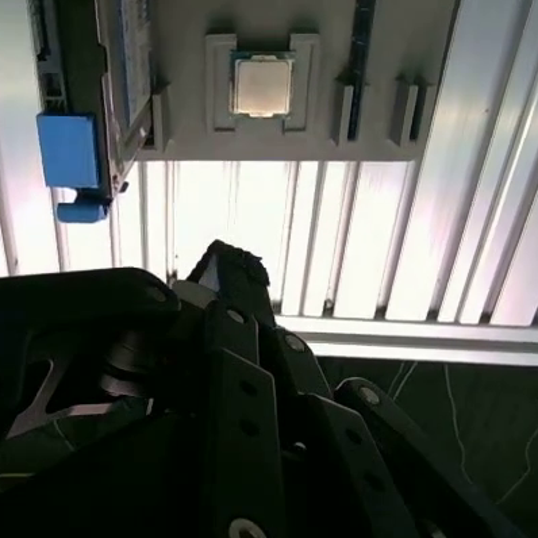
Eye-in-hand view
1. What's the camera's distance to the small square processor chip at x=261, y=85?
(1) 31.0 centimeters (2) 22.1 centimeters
(1) 31.0 centimeters
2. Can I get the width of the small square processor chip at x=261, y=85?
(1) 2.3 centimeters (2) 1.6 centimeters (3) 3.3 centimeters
(3) 3.3 centimeters
